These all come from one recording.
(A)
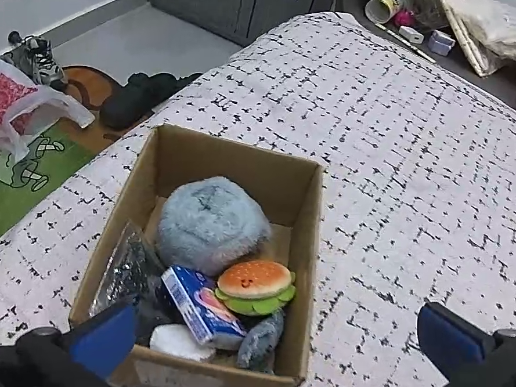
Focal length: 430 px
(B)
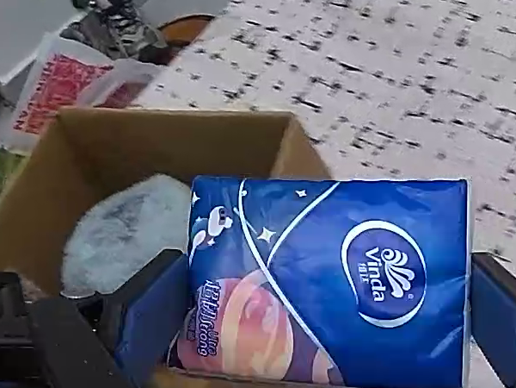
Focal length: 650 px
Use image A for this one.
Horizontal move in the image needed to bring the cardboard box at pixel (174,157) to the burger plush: right.
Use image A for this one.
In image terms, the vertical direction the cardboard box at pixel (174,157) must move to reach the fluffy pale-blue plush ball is down.
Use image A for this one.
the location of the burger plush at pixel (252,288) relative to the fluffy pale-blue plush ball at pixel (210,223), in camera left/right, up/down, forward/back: 33 millimetres to the right, 48 millimetres down and 16 millimetres back
